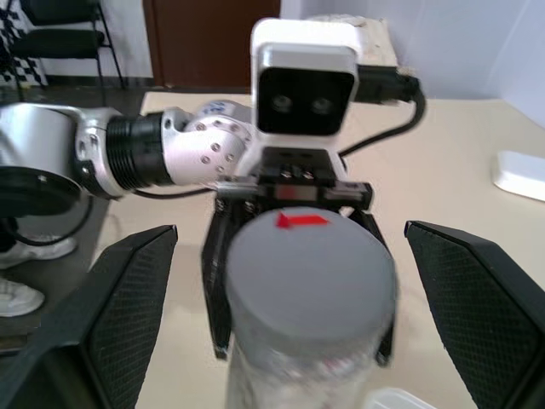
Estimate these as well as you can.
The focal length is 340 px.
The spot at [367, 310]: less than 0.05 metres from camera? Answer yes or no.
no
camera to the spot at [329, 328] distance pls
0.079 metres
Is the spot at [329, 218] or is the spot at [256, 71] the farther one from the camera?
the spot at [256, 71]
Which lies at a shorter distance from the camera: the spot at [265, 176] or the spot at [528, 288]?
the spot at [528, 288]
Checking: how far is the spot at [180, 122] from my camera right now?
0.244 metres
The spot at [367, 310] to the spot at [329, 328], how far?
0.012 metres
